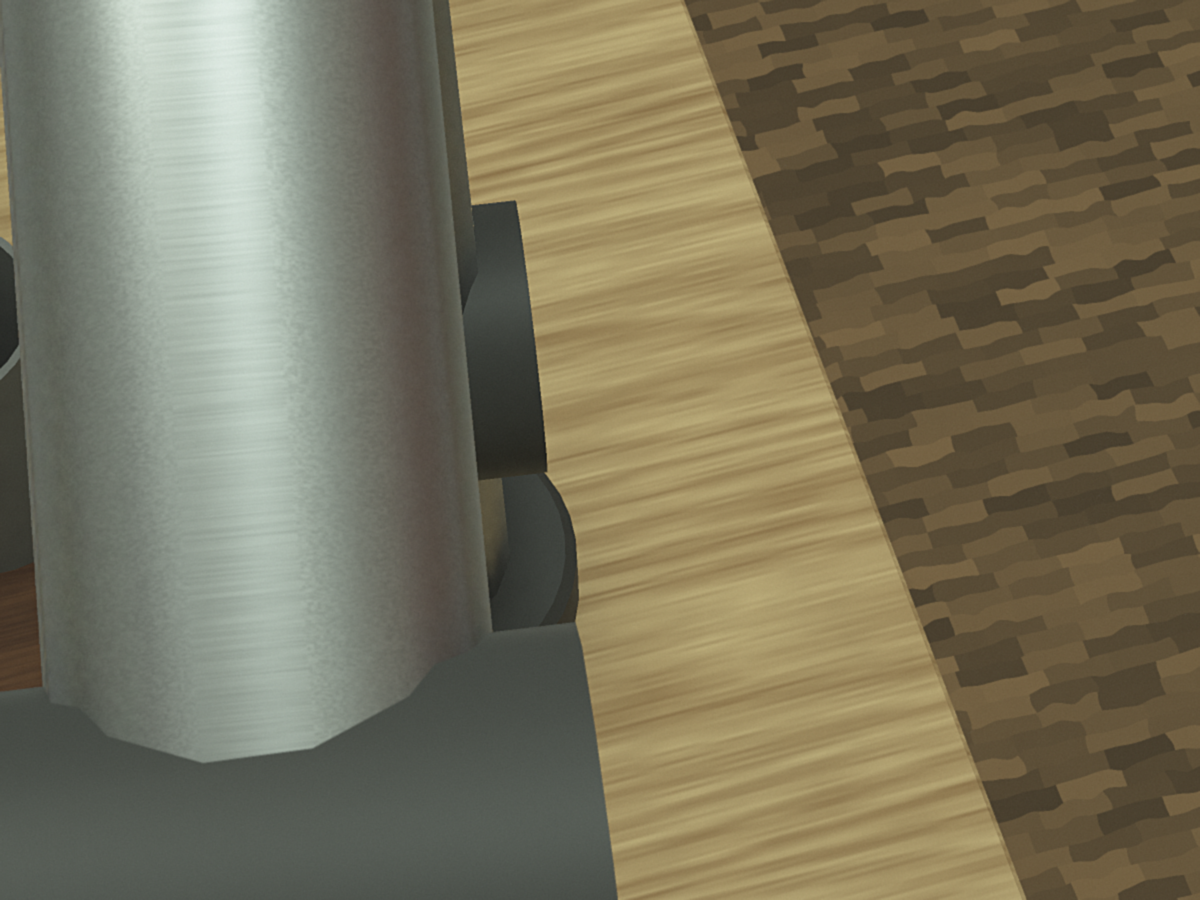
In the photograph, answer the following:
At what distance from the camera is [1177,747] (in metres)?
1.860

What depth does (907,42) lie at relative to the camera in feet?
7.187

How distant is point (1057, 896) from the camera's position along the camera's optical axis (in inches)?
71.08

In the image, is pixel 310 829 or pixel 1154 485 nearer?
pixel 310 829

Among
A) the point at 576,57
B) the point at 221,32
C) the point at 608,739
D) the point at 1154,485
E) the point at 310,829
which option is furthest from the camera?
the point at 1154,485

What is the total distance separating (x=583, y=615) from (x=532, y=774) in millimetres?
626

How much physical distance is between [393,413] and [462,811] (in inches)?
2.37

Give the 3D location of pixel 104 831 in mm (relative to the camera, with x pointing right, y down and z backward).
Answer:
(-67, 52, -361)

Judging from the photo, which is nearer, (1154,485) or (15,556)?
(15,556)

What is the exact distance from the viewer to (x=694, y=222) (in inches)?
42.56

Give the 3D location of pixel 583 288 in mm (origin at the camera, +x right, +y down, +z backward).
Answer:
(-7, -64, -1066)

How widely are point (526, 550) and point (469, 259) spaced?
0.187 m

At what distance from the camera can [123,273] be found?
1.252ft

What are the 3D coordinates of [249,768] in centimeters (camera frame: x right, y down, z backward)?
(-4.8, 4.4, -36.6)

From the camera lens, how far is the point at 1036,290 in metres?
2.061

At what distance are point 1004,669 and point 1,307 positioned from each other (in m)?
1.060

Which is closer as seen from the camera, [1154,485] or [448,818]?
[448,818]

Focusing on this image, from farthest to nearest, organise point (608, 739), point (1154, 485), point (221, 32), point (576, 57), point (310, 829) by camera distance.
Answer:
point (1154, 485)
point (576, 57)
point (608, 739)
point (221, 32)
point (310, 829)

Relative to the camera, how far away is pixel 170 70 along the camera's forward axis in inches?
15.11

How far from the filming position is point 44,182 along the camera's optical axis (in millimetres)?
392

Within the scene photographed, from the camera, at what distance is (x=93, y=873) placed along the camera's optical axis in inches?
14.10

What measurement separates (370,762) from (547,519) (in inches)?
23.80

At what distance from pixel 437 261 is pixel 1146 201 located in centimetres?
176.8
